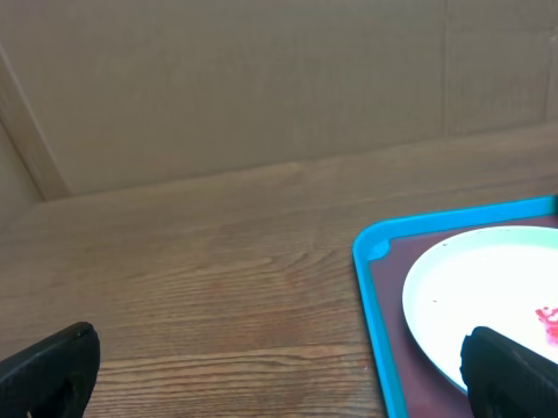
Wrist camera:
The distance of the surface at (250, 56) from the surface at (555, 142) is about 43 cm.
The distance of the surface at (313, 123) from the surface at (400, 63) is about 15 cm.
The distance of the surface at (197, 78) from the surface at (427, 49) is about 34 cm.
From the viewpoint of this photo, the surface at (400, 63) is 54 cm away.
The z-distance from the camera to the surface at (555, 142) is 49 cm.
